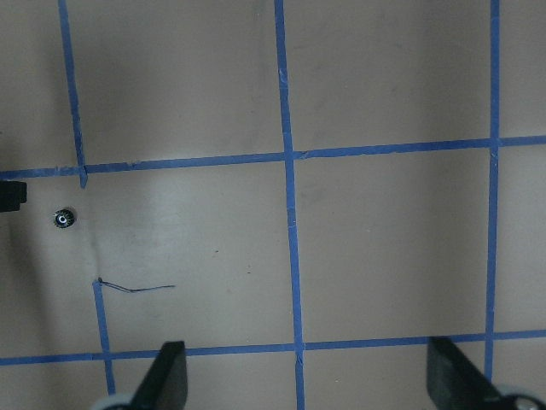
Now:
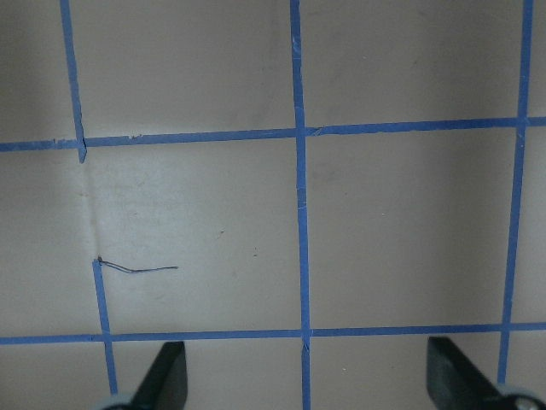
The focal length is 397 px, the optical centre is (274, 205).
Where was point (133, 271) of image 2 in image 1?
[132, 290]
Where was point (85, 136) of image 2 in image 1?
[86, 163]
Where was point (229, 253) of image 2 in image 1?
[224, 271]
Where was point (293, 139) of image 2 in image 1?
[282, 162]
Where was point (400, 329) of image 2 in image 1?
[389, 340]
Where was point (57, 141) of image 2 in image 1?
[60, 168]
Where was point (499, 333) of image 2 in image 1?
[483, 342]
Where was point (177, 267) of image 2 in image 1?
[174, 286]
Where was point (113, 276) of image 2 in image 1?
[112, 296]
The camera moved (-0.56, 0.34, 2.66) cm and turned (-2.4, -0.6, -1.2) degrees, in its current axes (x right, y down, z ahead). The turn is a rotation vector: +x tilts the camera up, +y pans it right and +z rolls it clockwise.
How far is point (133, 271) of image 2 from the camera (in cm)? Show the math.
In image 1: (132, 290)
Lens distortion: small
Corrected for the turn = (132, 290) rotated by (2.4, 0.6, 1.2) degrees = (136, 270)
Disparity in x = 136 - 133 = 3 px, too small to triangulate
Estimated depth ≈ 47.4 cm
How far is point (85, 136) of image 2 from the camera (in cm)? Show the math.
In image 1: (86, 163)
Lens distortion: small
Corrected for the turn = (86, 163) rotated by (2.4, 0.6, 1.2) degrees = (91, 142)
Disparity in x = 91 - 85 = 6 px, too small to triangulate
Estimated depth ≈ 44.3 cm
